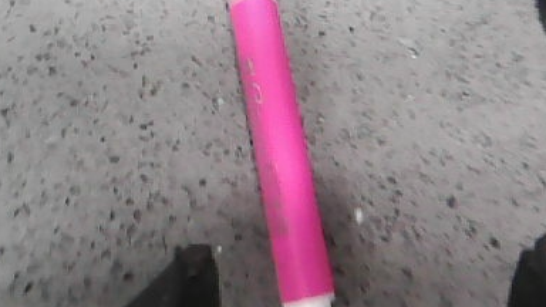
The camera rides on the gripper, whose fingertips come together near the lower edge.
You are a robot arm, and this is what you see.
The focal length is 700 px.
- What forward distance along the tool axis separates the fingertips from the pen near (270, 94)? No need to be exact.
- In the pointing direction, the distance still to close between the jaws and the pen near (270, 94) is 10 centimeters.
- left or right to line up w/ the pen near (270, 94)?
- To center on the pen near (270, 94), the arm must translate left.
